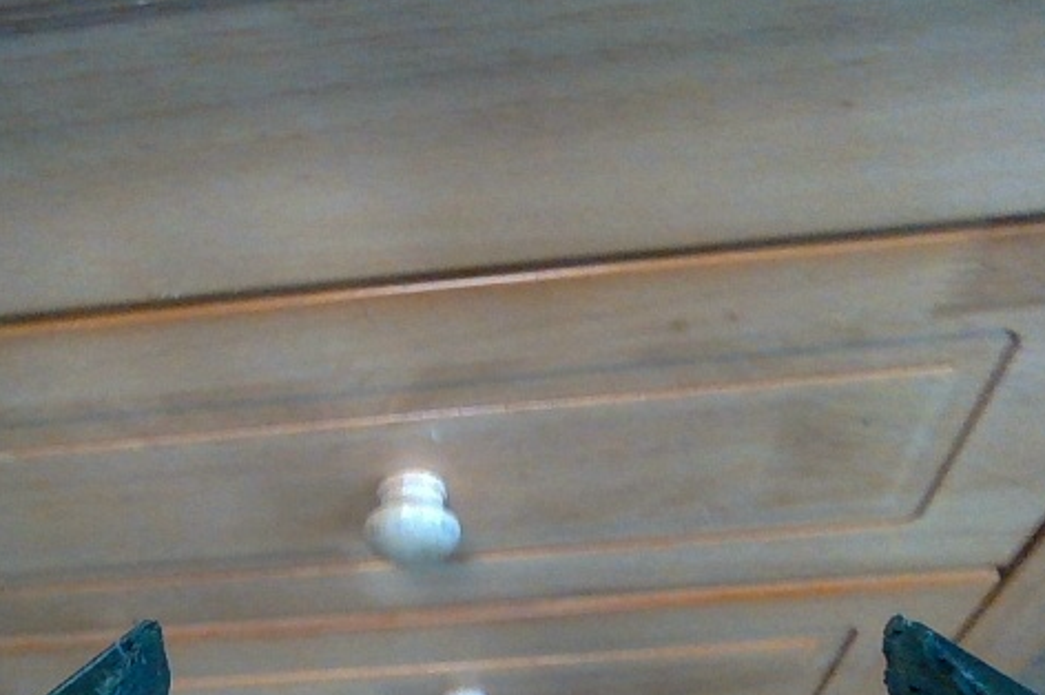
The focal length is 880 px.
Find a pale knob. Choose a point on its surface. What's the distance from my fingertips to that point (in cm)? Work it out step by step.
Where the fingertips would meet: pixel (509, 645), depth ~ 10.0 cm
Pale knob: pixel (410, 530), depth ~ 22.5 cm
Ahead = object depth - fingertip depth = 22.5 - 10.0 = 12.5 cm
Right of the fingertips ~ -1.5 cm
Down from the fingertips ~ -0.1 cm
Distance = sqrt(ahead**2 + right**2 + down**2) = sqrt(12.5**2 + (-1.5)**2 + (-0.1)**2) = 12.6 cm
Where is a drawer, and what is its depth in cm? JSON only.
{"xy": [736, 658], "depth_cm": 33.0}
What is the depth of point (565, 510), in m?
0.245
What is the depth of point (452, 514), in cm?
24.5
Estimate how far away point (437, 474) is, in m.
0.231
